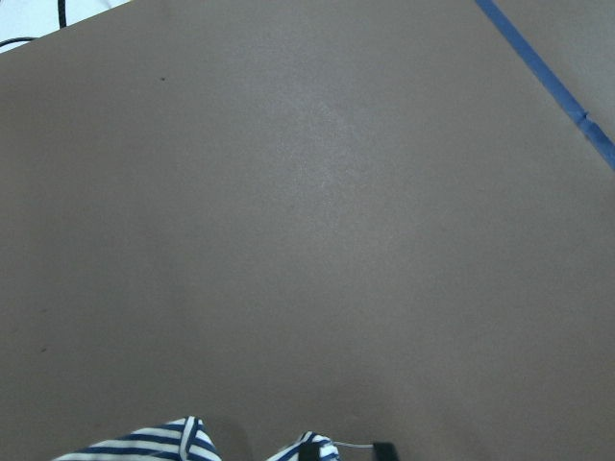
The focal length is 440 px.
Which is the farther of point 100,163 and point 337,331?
point 100,163

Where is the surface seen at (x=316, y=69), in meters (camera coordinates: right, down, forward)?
(0.005, -0.103, 0.287)

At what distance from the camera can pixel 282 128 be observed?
27.3 centimetres

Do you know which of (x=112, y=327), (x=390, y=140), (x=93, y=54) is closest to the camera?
(x=112, y=327)

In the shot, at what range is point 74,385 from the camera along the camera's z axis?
0.745 feet

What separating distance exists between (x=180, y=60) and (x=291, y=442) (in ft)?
0.80

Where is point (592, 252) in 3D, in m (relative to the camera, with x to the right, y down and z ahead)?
(0.149, 0.012, 0.233)

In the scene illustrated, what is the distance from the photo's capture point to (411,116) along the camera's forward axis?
270mm

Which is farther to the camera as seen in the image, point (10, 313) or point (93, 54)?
point (93, 54)

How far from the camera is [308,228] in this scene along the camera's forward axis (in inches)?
9.80

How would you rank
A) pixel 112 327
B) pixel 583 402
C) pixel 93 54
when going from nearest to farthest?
1. pixel 583 402
2. pixel 112 327
3. pixel 93 54

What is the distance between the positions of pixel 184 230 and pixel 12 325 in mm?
105

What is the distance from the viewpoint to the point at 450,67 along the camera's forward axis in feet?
0.92

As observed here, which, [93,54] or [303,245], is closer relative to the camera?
[303,245]

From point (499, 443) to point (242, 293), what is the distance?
0.14m

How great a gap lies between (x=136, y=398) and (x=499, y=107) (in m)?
0.26

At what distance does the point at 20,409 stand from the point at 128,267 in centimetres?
8.7

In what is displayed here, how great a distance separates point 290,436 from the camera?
0.21 meters

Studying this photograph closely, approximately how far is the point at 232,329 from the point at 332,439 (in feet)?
0.24

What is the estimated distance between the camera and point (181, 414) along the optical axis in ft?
0.72

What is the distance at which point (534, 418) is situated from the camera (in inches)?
8.14

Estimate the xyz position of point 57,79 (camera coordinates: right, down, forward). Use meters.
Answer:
(-0.170, -0.101, 0.300)

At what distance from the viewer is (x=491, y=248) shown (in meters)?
0.24
